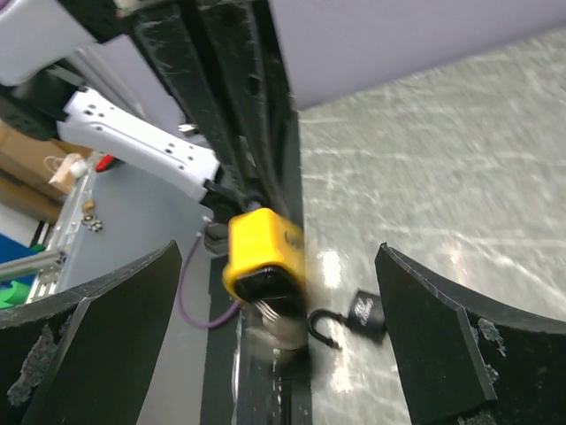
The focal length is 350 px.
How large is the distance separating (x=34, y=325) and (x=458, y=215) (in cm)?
50.5

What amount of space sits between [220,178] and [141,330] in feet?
1.274

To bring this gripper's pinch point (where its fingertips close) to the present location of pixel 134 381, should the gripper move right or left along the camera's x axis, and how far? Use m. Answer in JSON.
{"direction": "left", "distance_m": 0.043}

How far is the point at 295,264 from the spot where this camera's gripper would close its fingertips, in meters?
0.009

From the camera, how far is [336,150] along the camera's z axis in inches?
24.86

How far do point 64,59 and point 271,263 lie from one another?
44.9cm

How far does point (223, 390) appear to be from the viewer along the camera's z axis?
0.472 m

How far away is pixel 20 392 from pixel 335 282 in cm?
45.5

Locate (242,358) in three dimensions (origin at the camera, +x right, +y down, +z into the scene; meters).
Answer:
(-0.065, 0.207, 0.486)

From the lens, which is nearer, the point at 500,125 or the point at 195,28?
the point at 195,28

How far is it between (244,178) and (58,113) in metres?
0.353

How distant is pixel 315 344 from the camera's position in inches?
18.25

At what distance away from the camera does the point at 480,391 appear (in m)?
0.068

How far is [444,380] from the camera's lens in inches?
3.31

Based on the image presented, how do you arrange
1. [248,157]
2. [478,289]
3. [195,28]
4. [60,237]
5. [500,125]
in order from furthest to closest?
1. [60,237]
2. [500,125]
3. [478,289]
4. [248,157]
5. [195,28]

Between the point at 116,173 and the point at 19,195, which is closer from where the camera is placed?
the point at 116,173

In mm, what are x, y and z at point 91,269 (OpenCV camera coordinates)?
(-403, 120, 702)

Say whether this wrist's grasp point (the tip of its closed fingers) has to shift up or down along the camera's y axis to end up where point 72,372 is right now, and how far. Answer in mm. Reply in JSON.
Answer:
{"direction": "down", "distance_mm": 18}

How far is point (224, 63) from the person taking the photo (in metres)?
0.169

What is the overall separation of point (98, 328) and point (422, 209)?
19.17 inches

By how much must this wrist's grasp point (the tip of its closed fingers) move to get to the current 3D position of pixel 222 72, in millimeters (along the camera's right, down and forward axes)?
(-28, -88, 25)

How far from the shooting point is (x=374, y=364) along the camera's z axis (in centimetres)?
42.4

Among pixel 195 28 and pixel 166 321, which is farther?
pixel 195 28

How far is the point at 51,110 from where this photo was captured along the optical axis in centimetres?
40.8

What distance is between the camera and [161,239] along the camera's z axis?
0.672 m

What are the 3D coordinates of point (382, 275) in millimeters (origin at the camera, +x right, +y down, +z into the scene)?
(38, 27, 142)

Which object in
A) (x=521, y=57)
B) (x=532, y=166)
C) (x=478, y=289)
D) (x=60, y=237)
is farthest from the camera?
(x=60, y=237)
